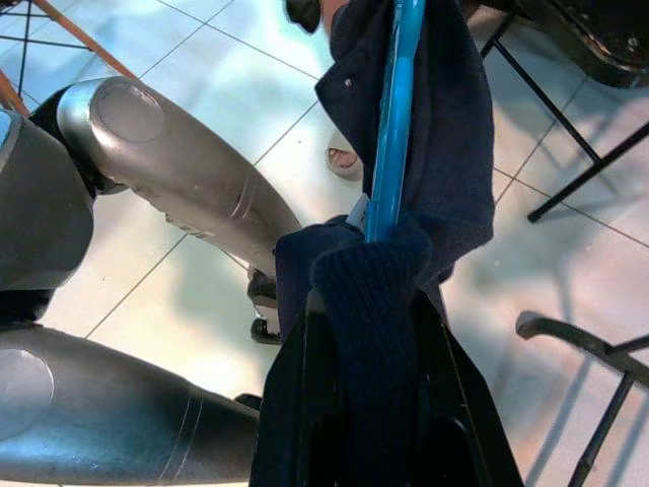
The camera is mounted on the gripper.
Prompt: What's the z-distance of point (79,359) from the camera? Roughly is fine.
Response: The camera is 27 cm from point (79,359).

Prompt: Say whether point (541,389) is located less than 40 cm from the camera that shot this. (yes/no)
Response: No.

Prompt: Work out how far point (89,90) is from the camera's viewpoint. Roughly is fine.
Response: Approximately 29 cm.

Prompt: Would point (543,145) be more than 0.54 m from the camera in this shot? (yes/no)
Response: Yes.

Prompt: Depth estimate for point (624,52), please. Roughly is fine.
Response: 51 cm from the camera.

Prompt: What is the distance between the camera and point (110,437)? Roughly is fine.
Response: Somewhere near 27 cm.

